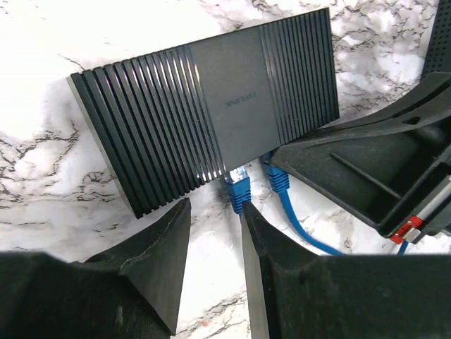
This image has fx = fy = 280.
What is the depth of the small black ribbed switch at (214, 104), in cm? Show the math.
Actual span ≈ 6.3 cm
Endpoints: (197, 41), (232, 169)
Span in pixels = √((232 - 197)² + (169 - 41)²) = 133 px
Depth = focal length × actual span / span in pixels = 280 × 6.3 / 133 = 13.3 cm
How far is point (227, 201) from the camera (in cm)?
18.1
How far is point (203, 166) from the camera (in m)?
0.14
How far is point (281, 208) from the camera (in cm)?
20.9
